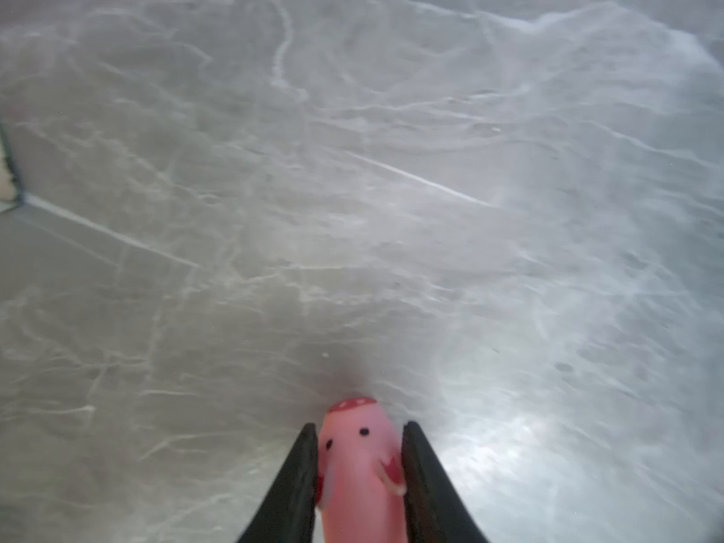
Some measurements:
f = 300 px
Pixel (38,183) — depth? about 13.2 centimeters
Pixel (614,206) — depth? about 12.8 centimeters
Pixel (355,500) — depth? about 8.3 centimeters
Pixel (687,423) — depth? about 12.3 centimeters
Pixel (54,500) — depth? about 12.6 centimeters
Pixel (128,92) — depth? about 13.4 centimeters
